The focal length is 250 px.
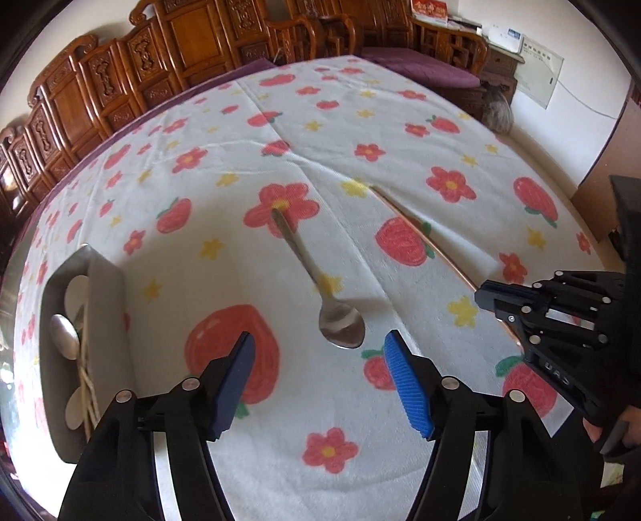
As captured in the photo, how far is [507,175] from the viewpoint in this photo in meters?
0.23

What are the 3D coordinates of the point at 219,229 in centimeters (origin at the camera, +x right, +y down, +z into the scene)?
(-9.6, -4.1, 21.9)

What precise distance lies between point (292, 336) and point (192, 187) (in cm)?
21.4

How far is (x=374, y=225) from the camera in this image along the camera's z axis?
0.21 meters

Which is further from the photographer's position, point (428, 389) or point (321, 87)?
point (321, 87)

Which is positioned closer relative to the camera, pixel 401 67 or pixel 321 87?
pixel 321 87

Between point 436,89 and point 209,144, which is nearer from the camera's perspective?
point 209,144

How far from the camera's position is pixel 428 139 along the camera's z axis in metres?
0.27

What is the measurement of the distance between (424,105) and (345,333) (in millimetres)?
389

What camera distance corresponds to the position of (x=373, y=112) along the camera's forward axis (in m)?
0.30

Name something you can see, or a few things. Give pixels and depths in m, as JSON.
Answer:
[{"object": "spoon", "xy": [341, 325], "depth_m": 0.162}]

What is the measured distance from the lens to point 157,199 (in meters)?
0.25

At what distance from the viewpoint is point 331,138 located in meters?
0.27

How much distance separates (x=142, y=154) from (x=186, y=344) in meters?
0.38

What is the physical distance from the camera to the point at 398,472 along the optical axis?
4.74 inches

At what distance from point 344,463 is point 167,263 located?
8.98 inches

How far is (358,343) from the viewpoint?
0.15m

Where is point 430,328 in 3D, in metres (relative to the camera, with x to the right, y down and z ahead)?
(0.081, 0.041, 0.165)
